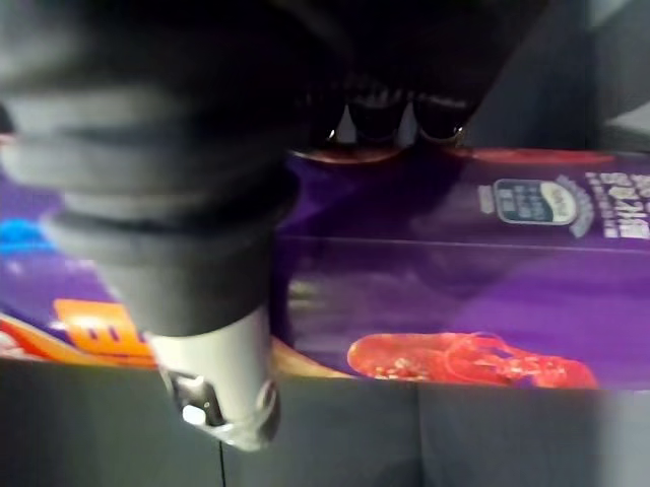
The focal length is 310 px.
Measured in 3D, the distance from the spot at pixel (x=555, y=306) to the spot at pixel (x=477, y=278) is 2 cm.
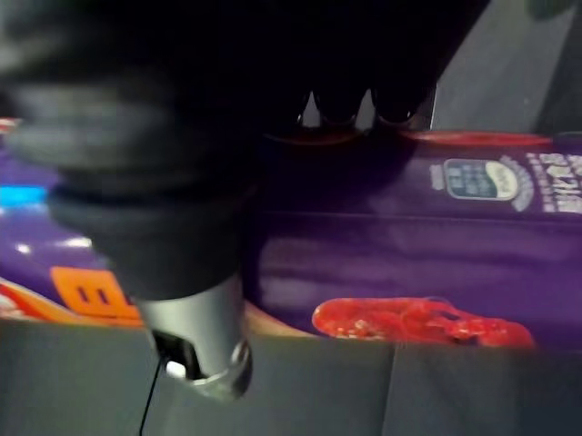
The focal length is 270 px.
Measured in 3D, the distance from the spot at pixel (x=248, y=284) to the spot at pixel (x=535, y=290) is 8 cm.
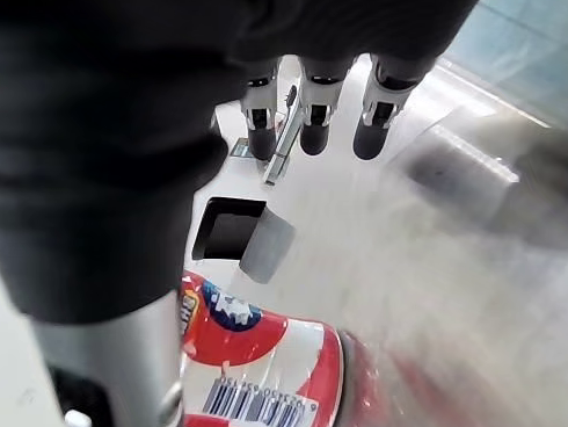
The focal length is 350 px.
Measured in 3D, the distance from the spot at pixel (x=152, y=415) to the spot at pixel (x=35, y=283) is 5 cm.
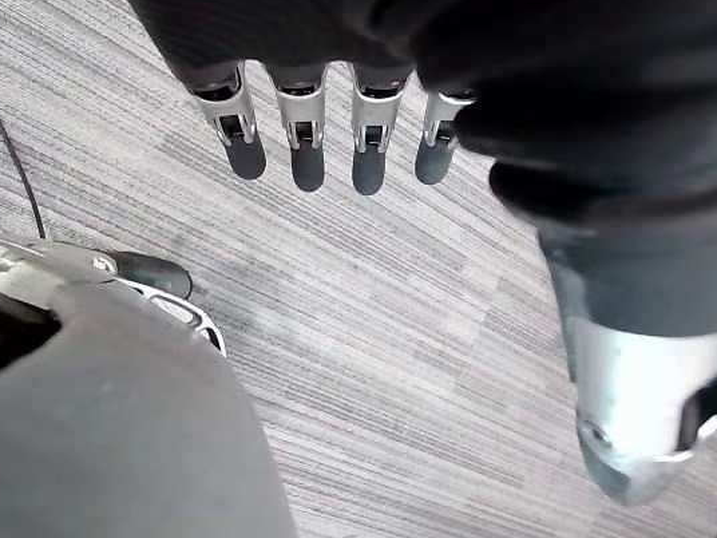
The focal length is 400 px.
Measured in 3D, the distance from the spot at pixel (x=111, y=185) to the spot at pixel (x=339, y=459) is 52 cm.
